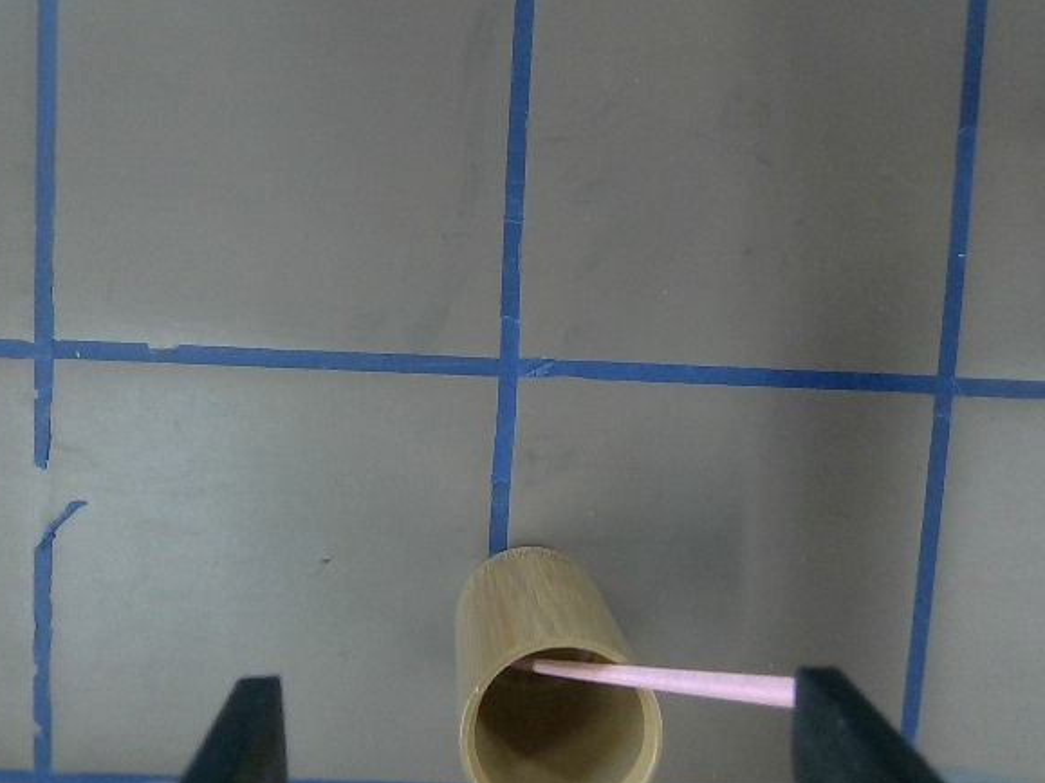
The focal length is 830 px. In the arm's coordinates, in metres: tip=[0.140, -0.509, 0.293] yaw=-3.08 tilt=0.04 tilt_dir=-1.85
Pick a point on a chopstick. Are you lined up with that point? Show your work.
Chopstick: pixel (758, 690)
Going straight down, the gripper lands at: (488, 467)
Error right in the image ≈ 0.079 m
Error up in the image ≈ -0.042 m
Image right, in the arm's axes = (cos(yaw), sin(yaw)) = (cos(-3.08), sin(-3.08)) = (-0.998, -0.062)
Image up, in the arm's axes = (-sin(yaw), cos(yaw)) = (0.062, -0.998)
Move = error right × image right + error up × image up = 0.079 × (-0.998, -0.062) + (-0.042) × (0.062, -0.998) = (-0.081, 0.037) m
Goal = tip + move = (0.140, -0.509) + (-0.081, 0.037) = (0.059, -0.472) m
Length of the move = √((-0.081)² + 0.037²) = 0.089 m
Lined up (within 0.02 m)? 0.089 ≥ 0.02, so no
